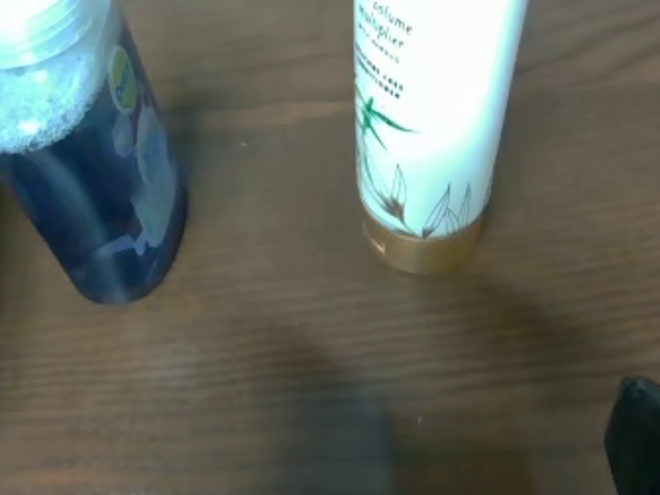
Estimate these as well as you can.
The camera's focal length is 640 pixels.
How far past the fingertips, in the pointing direction, is the foam pump bottle, in cm?

11.1 cm.

Is the foam pump bottle right of the gripper or left of it?

Left.

Compute the up-down displacement of the foam pump bottle from the gripper's pointing axis in the gripper's frame. [cm]

Up by 1.8 cm.

